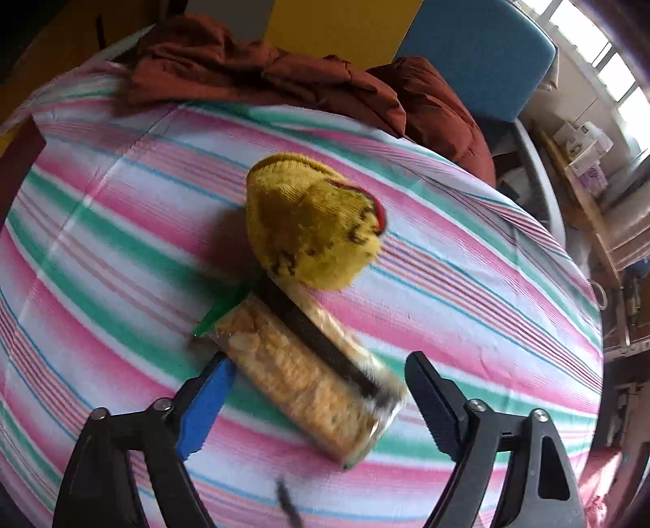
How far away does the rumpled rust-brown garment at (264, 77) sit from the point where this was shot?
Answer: approx. 5.6in
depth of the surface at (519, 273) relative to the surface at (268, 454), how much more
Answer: approx. 3.3in
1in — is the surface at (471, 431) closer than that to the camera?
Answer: nope
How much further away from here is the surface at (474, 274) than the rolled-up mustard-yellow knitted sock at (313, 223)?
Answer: approx. 3.1in
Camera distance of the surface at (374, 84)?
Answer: approx. 6.0in
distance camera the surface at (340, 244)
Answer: approx. 3.7in
